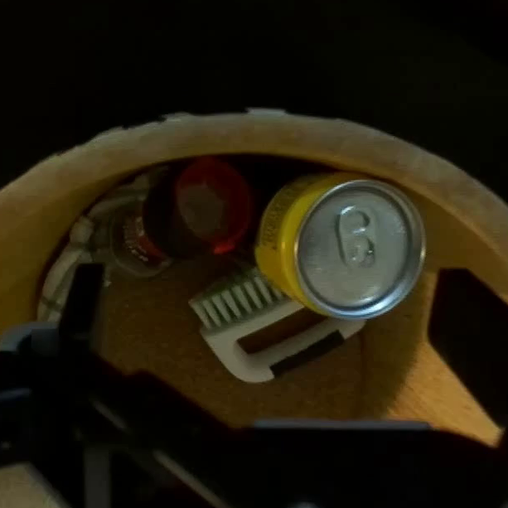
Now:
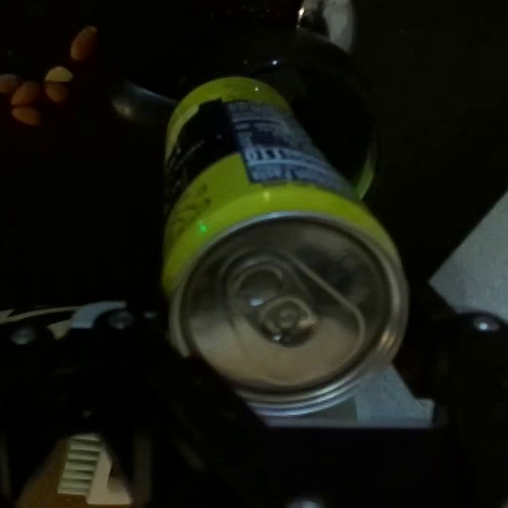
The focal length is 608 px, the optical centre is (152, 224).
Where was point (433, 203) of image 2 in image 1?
out of view
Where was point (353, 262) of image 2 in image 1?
moved
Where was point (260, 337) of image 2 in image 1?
moved
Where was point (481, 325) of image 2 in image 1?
on the gripper
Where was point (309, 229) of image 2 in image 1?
moved
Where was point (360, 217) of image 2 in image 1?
moved
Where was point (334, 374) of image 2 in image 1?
moved
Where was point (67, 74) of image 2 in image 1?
out of view
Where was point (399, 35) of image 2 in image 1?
out of view
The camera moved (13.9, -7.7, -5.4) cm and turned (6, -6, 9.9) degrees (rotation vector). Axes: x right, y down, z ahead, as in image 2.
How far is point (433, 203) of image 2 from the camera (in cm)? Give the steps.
Match in image 1: out of view, so can't triangulate
Estimated depth ≈ 39.6 cm
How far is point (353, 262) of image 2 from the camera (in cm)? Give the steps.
Match in image 1: it moved, so can't triangulate
Estimated depth ≈ 13.8 cm
